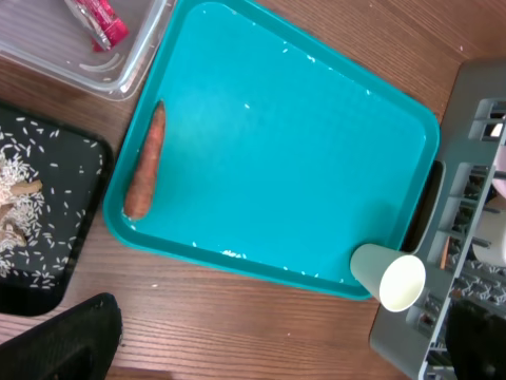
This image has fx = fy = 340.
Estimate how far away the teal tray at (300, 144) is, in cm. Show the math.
Real span ≈ 30.3 cm
Edge pixels: (233, 271), (319, 42)
Apparent span = √((319 - 233)² + (271 - 42)²) = 245 px
Distance from the camera = focal length × real span / apparent span = 340 × 30.3 / 245 = 42.0 cm
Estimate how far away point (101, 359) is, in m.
0.09
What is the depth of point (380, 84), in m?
0.47
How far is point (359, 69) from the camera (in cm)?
44.8
